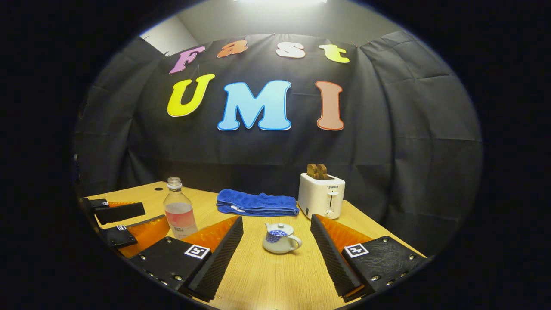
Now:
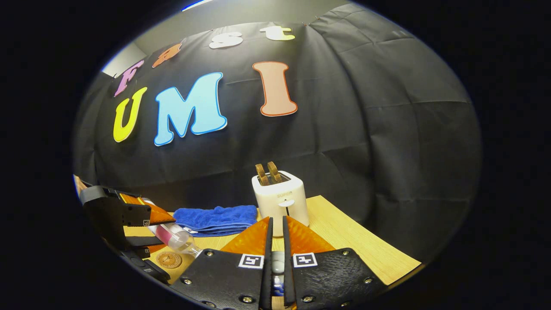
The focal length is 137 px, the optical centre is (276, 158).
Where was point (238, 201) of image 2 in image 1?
[280, 191]
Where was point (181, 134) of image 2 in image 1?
[248, 126]
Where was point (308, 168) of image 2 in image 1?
[342, 176]
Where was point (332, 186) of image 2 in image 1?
[356, 194]
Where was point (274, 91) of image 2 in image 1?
[329, 109]
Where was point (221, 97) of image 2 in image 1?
[288, 104]
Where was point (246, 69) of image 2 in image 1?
[310, 84]
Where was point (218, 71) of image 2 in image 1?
[287, 80]
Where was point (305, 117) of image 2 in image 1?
[348, 135]
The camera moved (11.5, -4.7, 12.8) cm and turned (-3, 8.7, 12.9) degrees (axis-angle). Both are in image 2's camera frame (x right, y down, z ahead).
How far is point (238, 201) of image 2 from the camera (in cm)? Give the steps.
Same point in image 1: (280, 191)
Lens distortion: too large to triangulate
Estimated depth ≈ 51.9 cm
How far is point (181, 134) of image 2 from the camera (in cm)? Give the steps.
Same point in image 1: (248, 126)
Lens distortion: too large to triangulate
Estimated depth ≈ 44.5 cm
